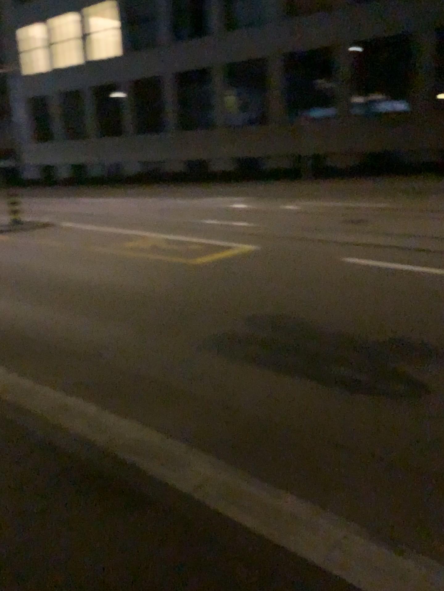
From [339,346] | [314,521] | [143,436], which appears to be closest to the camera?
[314,521]

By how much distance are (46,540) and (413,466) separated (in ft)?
6.25

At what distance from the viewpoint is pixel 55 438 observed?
2.92 m

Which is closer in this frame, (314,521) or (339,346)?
(314,521)

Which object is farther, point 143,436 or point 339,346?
point 339,346

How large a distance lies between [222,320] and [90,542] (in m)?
2.88

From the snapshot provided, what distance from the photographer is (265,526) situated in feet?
7.10

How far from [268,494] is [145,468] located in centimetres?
65

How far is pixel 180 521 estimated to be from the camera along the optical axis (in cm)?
223

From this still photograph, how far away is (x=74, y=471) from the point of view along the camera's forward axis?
8.48ft

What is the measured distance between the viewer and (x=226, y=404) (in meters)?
3.43

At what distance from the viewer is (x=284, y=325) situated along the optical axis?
180 inches

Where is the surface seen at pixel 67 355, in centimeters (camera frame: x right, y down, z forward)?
(-135, 58, 435)

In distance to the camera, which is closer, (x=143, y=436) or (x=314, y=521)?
(x=314, y=521)

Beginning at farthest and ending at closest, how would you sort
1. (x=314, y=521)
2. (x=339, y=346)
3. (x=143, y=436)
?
(x=339, y=346)
(x=143, y=436)
(x=314, y=521)

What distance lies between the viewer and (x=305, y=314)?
4.71 metres

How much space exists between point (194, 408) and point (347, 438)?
1050mm

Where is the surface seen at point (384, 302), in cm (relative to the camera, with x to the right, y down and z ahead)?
(157, 13, 479)

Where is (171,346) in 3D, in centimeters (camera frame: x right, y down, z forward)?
(-45, 52, 451)

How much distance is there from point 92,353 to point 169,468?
2.06 meters

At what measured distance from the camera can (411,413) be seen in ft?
10.5

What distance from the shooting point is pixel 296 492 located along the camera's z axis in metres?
2.52

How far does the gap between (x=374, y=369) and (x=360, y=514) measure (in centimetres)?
150
